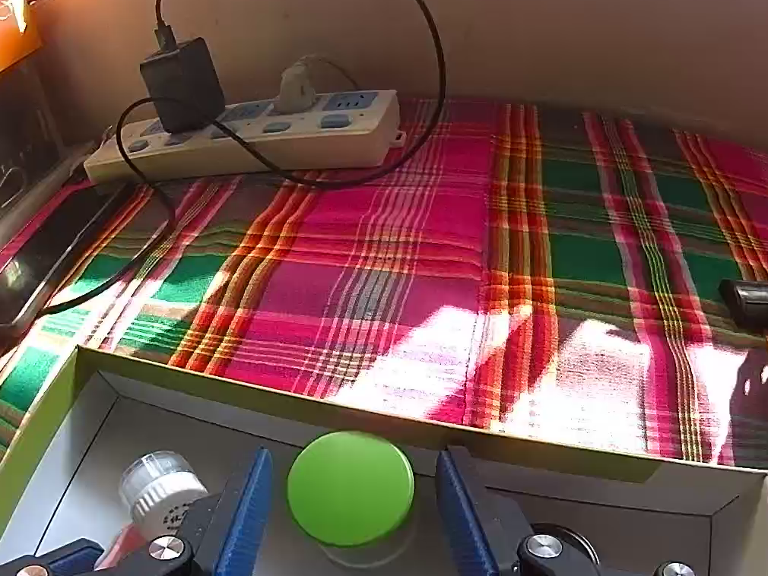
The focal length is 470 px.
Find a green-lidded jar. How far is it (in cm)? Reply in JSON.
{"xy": [350, 500], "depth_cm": 11.3}
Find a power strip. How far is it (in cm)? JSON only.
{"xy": [261, 131], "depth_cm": 28.3}
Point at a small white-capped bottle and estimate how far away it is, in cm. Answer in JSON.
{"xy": [161, 483], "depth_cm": 12.8}
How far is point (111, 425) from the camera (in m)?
0.177
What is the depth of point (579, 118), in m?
0.291
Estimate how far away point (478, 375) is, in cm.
16.8
